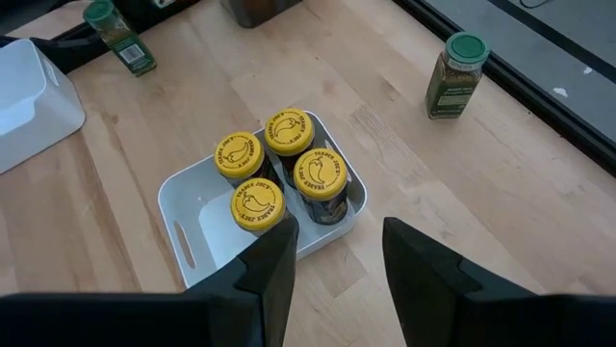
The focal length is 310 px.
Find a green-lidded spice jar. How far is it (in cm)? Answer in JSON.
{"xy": [456, 75], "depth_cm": 34.3}
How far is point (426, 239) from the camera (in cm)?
8.7
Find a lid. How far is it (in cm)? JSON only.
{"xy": [290, 134], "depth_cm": 30.5}
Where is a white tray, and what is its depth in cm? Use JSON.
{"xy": [206, 234], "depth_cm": 39.2}
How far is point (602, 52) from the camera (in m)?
1.37
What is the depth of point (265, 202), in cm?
28.0
